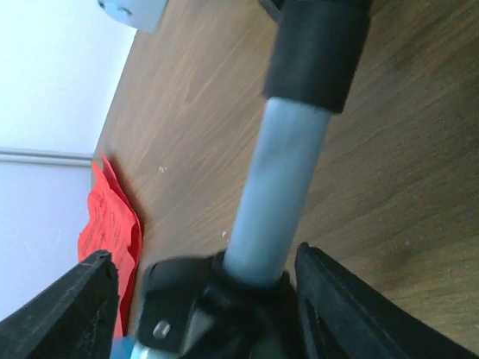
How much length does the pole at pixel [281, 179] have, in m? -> 0.057 m.
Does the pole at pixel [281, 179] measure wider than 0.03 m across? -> No.
